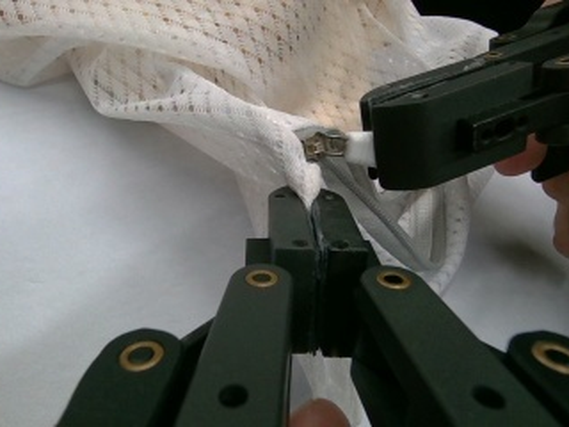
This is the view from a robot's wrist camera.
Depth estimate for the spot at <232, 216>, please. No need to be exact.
15 cm
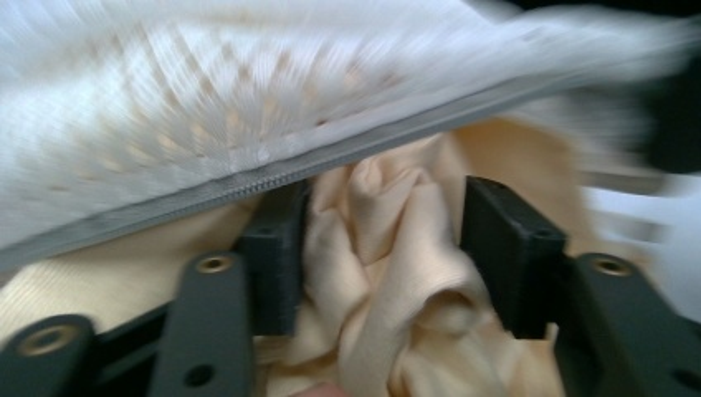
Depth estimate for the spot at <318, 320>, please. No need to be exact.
10 cm
